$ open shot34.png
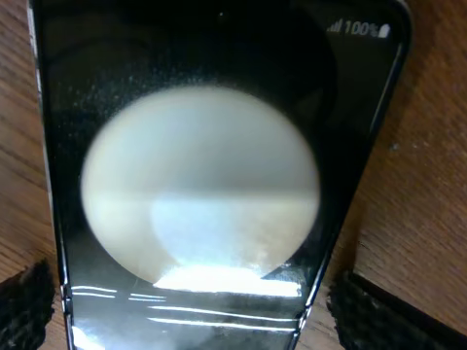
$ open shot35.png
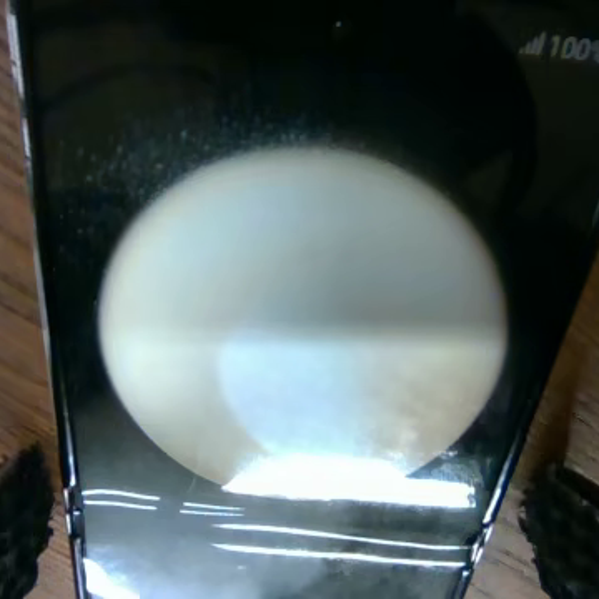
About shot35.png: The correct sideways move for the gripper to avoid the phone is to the left.
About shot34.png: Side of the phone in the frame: right.
